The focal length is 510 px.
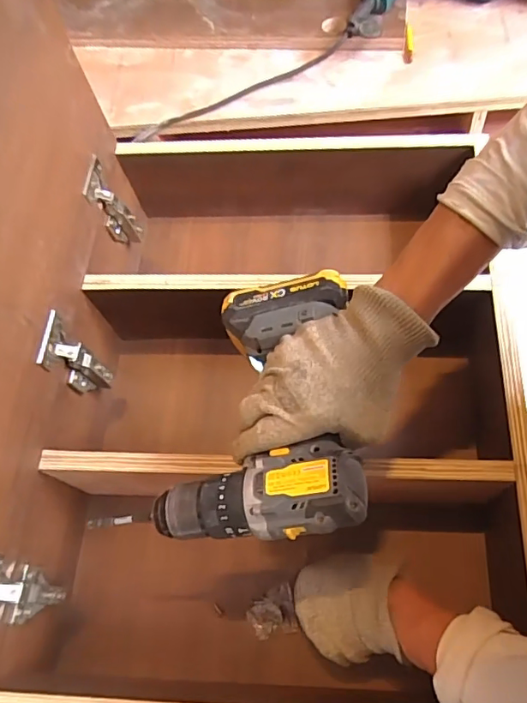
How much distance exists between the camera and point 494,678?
0.321m

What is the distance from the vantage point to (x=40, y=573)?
51.5 cm

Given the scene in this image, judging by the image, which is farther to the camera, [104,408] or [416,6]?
[416,6]

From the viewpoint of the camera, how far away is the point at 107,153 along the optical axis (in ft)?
2.264

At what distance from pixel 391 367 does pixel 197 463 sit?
0.227 m

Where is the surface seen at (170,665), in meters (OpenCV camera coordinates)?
(-0.097, 0.336, 0.531)

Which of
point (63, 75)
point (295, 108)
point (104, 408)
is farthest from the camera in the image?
point (295, 108)

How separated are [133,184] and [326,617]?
0.627 m

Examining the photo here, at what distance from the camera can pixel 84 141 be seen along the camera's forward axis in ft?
2.095

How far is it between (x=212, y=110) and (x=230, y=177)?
4.05 inches

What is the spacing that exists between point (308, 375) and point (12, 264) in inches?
12.20

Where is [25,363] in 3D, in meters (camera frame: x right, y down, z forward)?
(-0.227, 0.013, 0.510)

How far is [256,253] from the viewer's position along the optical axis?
788 mm

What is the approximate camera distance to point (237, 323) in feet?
1.506

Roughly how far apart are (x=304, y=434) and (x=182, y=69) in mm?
676

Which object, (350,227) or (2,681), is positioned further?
(350,227)

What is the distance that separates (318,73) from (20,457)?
646 mm

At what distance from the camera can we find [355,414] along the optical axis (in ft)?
1.201

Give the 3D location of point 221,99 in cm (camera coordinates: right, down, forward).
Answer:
(-5.8, -36.6, 77.6)

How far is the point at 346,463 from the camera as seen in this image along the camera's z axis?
34.9 cm

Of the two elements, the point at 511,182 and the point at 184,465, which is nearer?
the point at 511,182

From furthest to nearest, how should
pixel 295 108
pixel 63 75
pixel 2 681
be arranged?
pixel 295 108, pixel 63 75, pixel 2 681

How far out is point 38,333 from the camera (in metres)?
0.523
